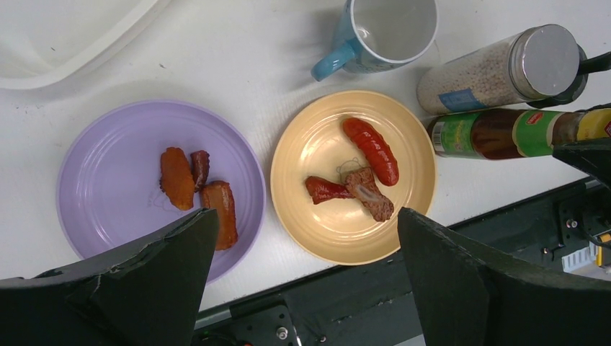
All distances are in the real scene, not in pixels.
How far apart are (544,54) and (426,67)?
153 millimetres

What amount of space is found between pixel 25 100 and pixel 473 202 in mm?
527

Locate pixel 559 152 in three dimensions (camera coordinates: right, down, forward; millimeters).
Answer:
(191, -18, 235)

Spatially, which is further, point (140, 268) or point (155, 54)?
point (155, 54)

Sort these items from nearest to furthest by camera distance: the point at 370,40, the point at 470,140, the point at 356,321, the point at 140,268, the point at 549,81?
1. the point at 140,268
2. the point at 549,81
3. the point at 470,140
4. the point at 370,40
5. the point at 356,321

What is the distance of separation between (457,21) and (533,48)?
17.5cm

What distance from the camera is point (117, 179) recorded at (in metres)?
0.320

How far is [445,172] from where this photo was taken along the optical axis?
16.09 inches

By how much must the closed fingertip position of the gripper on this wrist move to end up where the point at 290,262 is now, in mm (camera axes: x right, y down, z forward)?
(-22, 86, 226)

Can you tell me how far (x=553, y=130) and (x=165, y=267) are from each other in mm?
283

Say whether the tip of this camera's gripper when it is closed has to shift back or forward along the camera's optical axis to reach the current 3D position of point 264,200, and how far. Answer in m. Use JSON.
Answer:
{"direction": "forward", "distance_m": 0.185}

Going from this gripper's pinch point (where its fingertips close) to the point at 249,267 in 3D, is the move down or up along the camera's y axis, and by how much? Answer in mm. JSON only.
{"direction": "down", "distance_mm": 89}

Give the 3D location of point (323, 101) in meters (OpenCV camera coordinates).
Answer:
(0.015, -0.081, 0.342)

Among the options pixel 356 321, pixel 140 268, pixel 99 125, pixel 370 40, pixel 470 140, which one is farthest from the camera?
pixel 356 321

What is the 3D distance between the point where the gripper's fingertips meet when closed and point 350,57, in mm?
181

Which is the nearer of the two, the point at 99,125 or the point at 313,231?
the point at 99,125

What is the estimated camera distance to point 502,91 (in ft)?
0.884

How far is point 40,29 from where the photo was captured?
297 mm

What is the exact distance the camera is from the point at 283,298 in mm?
382

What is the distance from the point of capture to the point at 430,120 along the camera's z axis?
0.394 meters

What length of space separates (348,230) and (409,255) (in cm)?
24.7

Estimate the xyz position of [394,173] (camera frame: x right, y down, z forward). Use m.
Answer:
(0.098, -0.003, 0.362)

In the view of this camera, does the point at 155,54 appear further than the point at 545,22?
No

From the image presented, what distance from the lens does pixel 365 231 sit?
38.1 cm

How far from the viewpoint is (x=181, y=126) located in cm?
32.7

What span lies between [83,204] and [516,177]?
0.531 metres

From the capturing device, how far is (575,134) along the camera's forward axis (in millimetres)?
226
